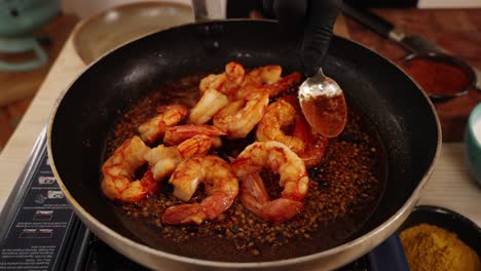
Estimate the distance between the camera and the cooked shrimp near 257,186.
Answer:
454 mm
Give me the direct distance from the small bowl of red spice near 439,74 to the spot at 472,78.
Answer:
28 mm
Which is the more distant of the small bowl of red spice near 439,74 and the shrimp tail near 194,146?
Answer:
The small bowl of red spice
